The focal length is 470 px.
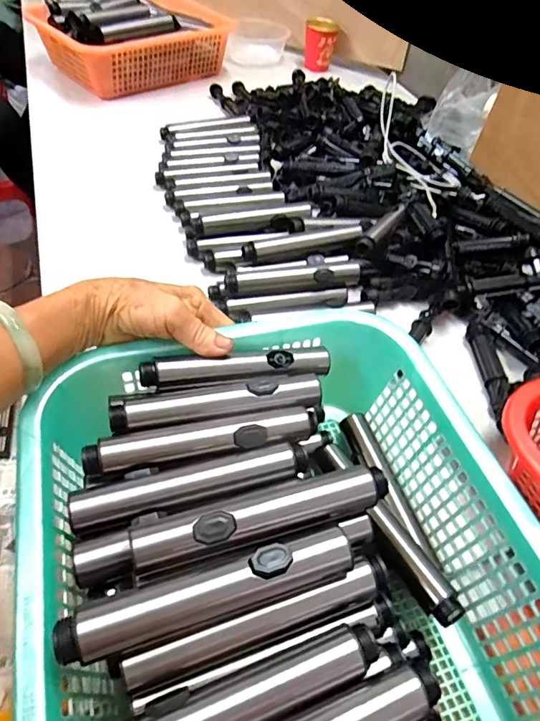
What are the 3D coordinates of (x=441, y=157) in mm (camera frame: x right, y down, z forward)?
(267, -316, 737)

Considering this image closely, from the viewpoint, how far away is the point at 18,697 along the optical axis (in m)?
0.219

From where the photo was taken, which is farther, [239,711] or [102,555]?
[102,555]

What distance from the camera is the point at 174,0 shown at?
1076 mm

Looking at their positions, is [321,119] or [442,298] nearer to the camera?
[442,298]

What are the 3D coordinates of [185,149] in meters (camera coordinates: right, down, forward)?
(-0.130, -0.325, 0.730)

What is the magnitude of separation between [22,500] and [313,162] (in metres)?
0.610

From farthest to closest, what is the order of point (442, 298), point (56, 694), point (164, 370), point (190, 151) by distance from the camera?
1. point (190, 151)
2. point (442, 298)
3. point (164, 370)
4. point (56, 694)

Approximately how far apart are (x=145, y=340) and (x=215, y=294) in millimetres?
176

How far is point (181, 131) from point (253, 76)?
418mm

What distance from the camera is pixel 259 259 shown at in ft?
1.796

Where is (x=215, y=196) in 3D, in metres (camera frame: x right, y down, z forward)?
(-0.075, -0.228, 0.656)

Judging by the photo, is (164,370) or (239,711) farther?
(164,370)

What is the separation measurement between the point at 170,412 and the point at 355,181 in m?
0.478

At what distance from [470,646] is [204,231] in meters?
0.485

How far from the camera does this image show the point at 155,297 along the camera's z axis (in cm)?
34.0

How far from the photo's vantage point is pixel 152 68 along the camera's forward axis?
88.8 centimetres

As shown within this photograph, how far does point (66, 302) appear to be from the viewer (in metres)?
0.323

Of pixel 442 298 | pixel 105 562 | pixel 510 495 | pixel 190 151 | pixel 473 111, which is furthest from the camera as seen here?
pixel 473 111

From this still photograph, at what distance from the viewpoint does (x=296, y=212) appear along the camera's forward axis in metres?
0.601

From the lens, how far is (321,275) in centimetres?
52.2

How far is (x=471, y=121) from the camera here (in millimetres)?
823

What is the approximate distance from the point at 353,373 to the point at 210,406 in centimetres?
14.9
